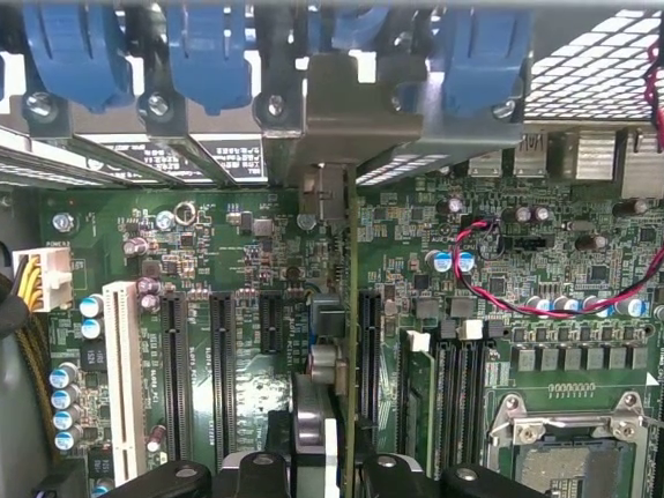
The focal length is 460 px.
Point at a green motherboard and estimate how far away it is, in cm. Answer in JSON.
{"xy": [239, 266], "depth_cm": 19.2}
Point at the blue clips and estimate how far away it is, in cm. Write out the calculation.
Position in the image: (204, 52)
Edge pixels: (171, 63), (243, 56)
Size in the image = sqrt((243 - 171)^2 + (63 - 56)^2) = 72 px
Real size ≈ 1.1 cm
Distance from the camera = focal length * real size / size in the image = 460 * 1.1 / 72 = 7.0 cm
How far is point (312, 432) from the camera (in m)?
0.118
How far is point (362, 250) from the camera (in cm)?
19.3
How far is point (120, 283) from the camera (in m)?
0.183
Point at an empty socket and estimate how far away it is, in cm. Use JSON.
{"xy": [573, 463], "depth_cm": 20.8}
